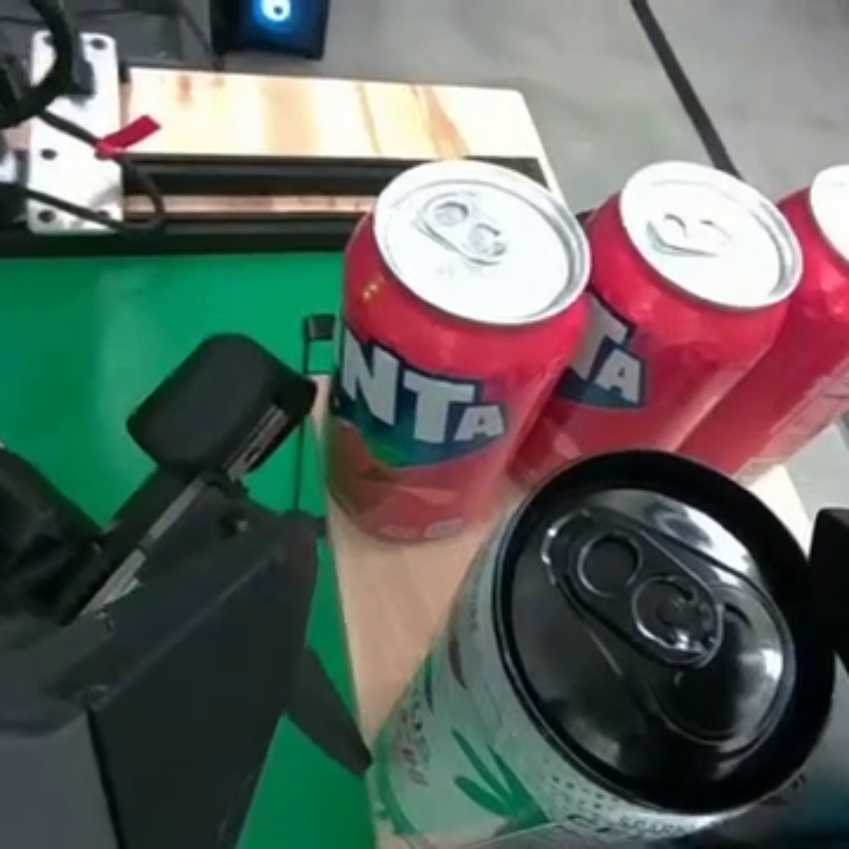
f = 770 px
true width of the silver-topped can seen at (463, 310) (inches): 2.2
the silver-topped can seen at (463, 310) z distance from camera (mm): 173
